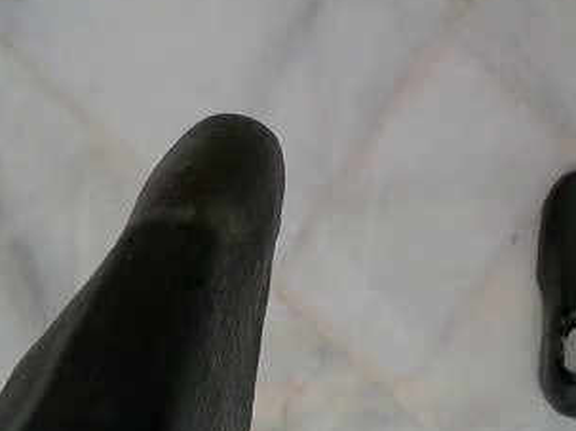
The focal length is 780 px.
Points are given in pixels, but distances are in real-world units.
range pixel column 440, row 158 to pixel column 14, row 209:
38.6cm.
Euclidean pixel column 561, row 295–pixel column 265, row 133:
52.3cm.
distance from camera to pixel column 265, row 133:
10.5cm.
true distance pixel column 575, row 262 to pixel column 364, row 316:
18.4cm.
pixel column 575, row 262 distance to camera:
57.4cm.
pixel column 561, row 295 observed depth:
57.7cm.
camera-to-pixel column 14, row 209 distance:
74.4cm.
